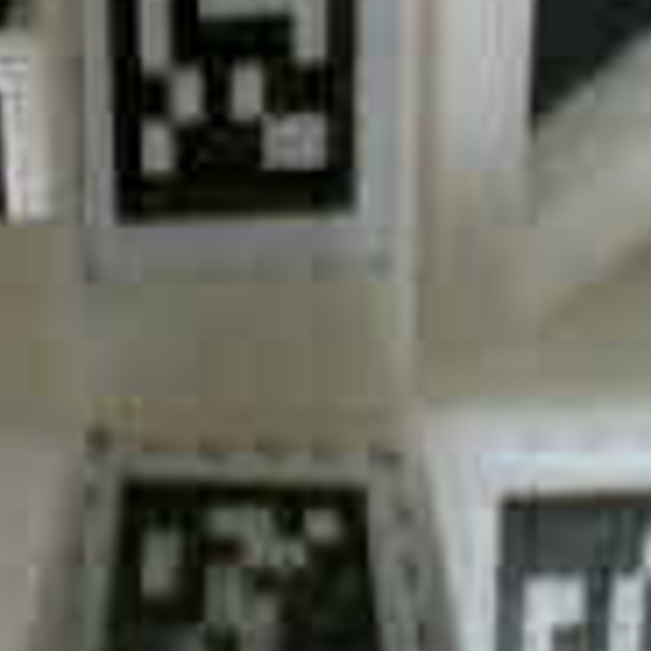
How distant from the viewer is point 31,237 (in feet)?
0.383

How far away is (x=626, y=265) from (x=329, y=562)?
0.048 meters

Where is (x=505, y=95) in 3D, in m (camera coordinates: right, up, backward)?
(0.016, 0.012, -0.104)

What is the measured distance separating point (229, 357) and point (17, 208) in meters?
0.081

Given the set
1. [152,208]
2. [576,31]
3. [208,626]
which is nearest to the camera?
[208,626]

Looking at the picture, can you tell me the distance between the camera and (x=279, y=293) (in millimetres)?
98

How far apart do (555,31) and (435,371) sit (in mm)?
101

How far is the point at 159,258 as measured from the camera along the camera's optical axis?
97 mm

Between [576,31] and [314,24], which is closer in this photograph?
[314,24]

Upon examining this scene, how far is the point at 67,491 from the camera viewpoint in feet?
0.274

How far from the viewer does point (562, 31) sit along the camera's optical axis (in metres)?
0.197

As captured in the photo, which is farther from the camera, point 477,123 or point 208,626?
point 477,123

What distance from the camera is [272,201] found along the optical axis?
0.097 metres

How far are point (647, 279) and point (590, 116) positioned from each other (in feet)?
0.034

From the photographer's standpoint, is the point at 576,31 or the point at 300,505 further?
the point at 576,31

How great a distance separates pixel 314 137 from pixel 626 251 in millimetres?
38

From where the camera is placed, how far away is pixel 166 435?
0.100 meters

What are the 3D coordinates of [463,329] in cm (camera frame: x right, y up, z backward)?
(1.3, 0.0, -10.8)

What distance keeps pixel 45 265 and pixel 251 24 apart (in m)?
0.033

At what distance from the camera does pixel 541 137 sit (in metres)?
0.117

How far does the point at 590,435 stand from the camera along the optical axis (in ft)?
0.339

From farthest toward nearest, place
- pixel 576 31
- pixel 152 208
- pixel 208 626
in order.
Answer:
pixel 576 31, pixel 152 208, pixel 208 626

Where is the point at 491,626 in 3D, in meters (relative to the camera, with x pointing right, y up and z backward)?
(0.015, -0.016, -0.107)
